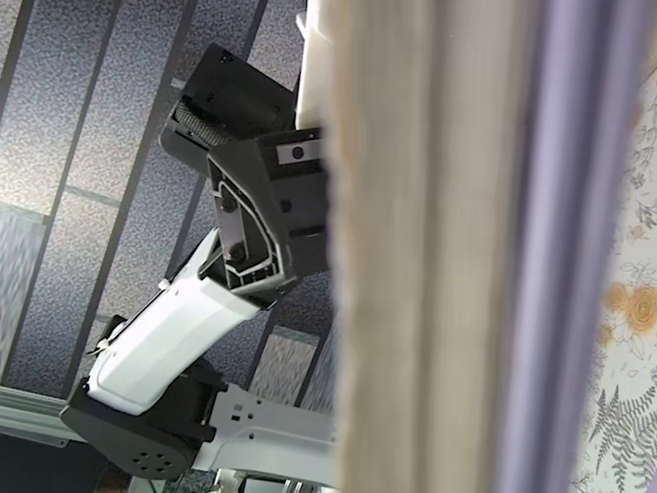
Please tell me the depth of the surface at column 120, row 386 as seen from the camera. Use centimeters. Roughly 49.2 centimetres.
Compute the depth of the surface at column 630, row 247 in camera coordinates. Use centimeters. Roughly 50.0 centimetres.
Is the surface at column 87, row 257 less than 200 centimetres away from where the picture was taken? Yes.
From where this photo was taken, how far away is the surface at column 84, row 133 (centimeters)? Roughly 78.4 centimetres.
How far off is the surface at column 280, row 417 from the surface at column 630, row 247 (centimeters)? Roughly 39.5 centimetres.
